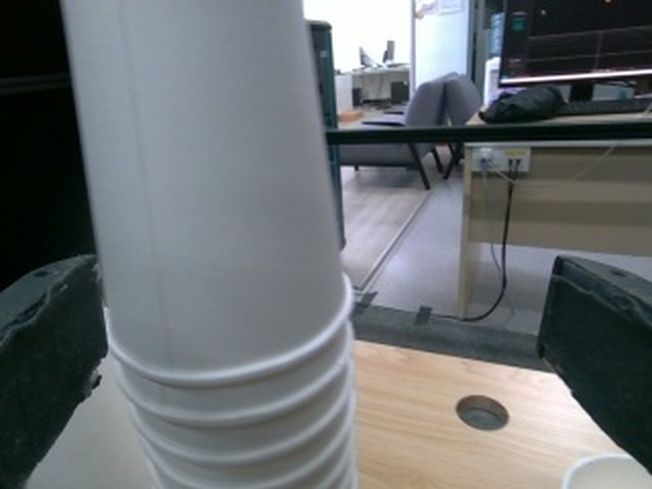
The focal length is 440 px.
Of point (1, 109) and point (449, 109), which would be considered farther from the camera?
point (449, 109)

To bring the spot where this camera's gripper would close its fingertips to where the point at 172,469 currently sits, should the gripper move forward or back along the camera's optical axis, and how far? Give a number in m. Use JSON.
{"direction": "forward", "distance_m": 0.030}

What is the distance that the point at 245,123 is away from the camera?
0.361 feet

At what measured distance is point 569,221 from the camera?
151.0 centimetres

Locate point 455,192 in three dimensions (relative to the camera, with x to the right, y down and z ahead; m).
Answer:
(0.928, -0.377, 3.316)

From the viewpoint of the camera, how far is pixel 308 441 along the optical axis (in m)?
0.14

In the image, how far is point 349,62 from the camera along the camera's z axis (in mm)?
4687

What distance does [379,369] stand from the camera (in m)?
0.54

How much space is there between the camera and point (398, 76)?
4.58 m

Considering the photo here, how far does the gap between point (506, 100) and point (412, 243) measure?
1130 mm

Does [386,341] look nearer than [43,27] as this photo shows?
No

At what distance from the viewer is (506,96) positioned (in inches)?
61.07

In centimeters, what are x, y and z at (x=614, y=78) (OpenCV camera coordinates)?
(99.3, -57.6, 162.7)

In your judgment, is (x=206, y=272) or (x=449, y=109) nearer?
(x=206, y=272)

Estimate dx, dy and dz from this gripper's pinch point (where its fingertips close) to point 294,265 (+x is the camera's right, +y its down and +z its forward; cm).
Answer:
(-0.7, 0.0, 1.2)

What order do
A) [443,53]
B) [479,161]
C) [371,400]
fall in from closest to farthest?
[371,400]
[479,161]
[443,53]

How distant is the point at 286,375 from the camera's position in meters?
0.13

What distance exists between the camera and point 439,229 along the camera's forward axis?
2687 millimetres

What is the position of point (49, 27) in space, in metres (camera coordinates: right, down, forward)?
(-0.767, -0.605, 1.155)

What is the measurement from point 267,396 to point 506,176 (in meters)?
1.54

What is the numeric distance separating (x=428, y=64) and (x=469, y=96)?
143.2cm

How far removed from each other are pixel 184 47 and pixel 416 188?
345.8cm

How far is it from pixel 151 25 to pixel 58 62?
1385 mm

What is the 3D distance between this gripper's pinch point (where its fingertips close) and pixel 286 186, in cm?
2.5

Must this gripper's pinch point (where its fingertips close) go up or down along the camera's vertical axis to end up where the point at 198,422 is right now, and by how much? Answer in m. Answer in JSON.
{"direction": "down", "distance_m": 0.046}

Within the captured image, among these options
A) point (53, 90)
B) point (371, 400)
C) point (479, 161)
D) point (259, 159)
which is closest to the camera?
point (259, 159)

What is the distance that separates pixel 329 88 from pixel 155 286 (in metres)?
1.96
